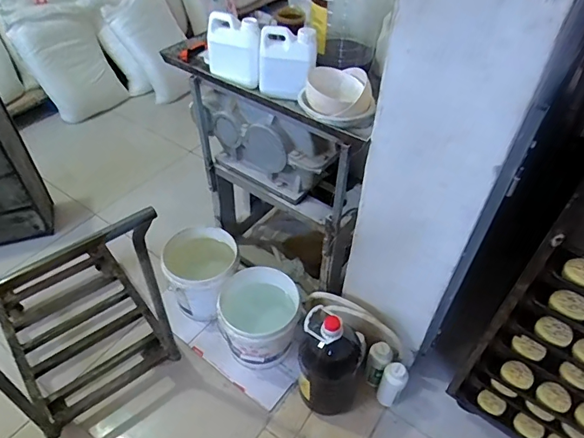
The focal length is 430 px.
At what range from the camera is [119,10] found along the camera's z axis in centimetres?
236.1

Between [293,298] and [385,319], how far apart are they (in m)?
0.320

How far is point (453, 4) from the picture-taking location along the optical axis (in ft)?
2.236

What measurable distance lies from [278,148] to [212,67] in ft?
0.919

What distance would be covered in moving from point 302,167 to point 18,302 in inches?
45.04

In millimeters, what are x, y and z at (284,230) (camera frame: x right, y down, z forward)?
(-36, 53, 1993)

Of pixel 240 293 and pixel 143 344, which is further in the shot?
pixel 240 293

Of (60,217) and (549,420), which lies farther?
(60,217)

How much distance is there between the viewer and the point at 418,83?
0.842 metres

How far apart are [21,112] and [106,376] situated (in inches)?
65.55

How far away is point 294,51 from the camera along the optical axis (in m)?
1.049

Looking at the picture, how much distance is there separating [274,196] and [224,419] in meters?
0.730

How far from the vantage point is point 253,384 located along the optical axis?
1439 millimetres

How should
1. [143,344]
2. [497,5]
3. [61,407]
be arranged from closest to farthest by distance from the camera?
[497,5] < [61,407] < [143,344]

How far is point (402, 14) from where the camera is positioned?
762 millimetres

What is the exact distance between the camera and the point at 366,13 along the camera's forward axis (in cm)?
120.2

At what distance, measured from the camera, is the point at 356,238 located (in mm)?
1243

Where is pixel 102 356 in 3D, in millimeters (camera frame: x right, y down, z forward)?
(-629, 455, 1438)

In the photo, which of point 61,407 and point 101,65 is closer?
point 61,407

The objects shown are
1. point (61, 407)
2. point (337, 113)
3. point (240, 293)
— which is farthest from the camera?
point (240, 293)

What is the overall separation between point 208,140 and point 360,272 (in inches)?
25.01

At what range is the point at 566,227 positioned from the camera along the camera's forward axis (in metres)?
0.800

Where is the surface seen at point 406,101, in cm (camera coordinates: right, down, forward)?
(23.1, -23.8, 87.6)
